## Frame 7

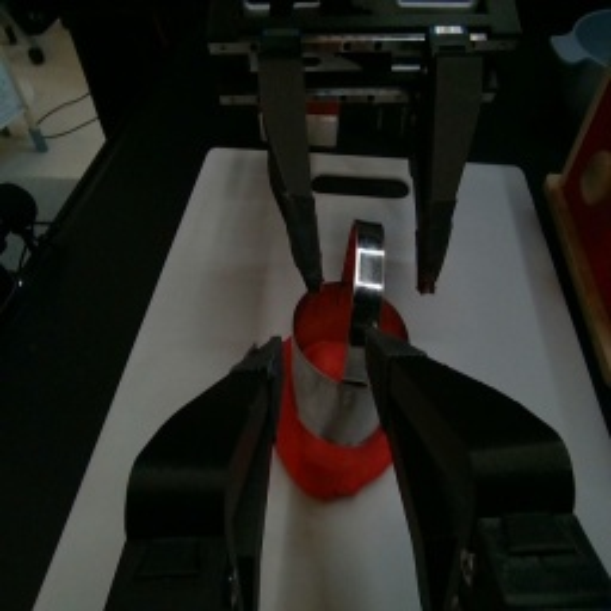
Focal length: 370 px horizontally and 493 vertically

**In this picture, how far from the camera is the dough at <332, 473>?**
18.1 centimeters

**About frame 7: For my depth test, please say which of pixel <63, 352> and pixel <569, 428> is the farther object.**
pixel <63, 352>

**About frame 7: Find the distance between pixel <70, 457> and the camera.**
20.3 centimeters

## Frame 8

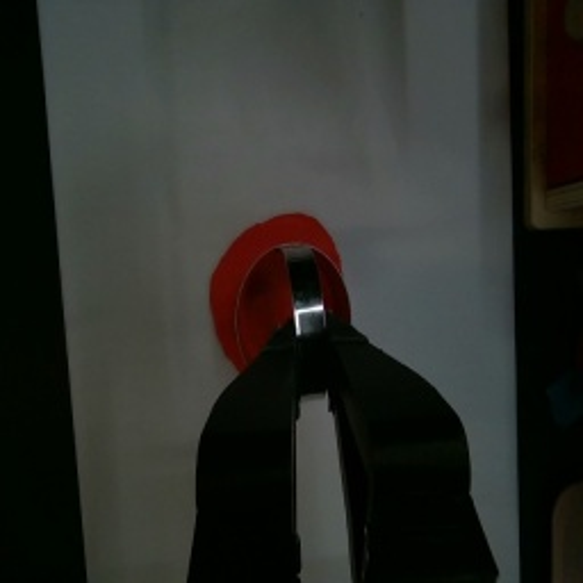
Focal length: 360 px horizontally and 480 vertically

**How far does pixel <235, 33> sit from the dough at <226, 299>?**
12.5 centimeters

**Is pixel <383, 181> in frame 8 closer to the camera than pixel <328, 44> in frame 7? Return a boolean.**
false

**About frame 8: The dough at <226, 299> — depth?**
21.7 centimeters

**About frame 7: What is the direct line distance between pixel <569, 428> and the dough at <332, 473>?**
13.4 centimeters

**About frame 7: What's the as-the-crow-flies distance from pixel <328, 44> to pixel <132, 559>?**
15.9 centimeters

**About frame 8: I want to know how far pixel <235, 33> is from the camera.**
22.1 centimeters

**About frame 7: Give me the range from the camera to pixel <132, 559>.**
6.8 centimeters

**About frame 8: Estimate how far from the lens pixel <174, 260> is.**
22.2 centimeters

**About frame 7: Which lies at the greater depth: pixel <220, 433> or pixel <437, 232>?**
pixel <437, 232>

